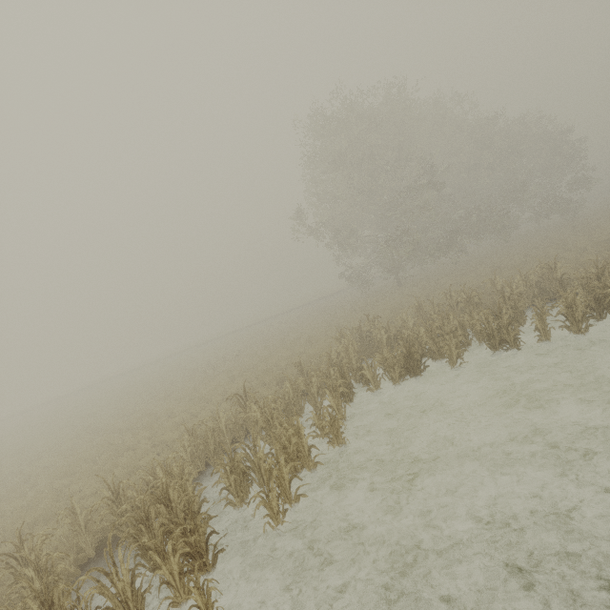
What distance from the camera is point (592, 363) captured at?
28.8ft

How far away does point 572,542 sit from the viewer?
15.6 feet

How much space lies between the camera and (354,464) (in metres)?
8.26

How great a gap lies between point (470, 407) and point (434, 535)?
4349 millimetres

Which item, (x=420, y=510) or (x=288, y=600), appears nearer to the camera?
(x=288, y=600)

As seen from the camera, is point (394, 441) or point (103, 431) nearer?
point (394, 441)

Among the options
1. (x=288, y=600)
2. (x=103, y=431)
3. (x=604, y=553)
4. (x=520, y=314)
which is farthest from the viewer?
(x=103, y=431)

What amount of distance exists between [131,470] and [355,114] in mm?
25677

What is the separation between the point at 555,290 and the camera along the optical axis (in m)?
13.1

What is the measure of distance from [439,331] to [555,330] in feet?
11.5

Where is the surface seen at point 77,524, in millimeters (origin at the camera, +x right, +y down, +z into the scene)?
(-5613, 5425, 7531)

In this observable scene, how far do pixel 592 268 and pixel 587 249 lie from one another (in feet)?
33.6

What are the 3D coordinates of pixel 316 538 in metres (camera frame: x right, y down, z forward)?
(0.25, 4.91, 6.39)

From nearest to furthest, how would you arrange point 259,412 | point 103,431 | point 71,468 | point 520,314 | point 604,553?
point 604,553 → point 259,412 → point 520,314 → point 71,468 → point 103,431

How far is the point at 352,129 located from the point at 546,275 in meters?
17.2

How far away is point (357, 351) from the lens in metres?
13.2

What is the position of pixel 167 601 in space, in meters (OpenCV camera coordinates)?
(-2.70, 5.83, 5.98)

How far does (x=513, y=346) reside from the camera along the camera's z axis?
405 inches

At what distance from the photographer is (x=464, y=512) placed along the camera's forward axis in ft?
19.3

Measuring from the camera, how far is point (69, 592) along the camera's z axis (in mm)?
4742

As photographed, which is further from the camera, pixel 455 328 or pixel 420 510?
pixel 455 328

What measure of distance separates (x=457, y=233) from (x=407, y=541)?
95.0ft
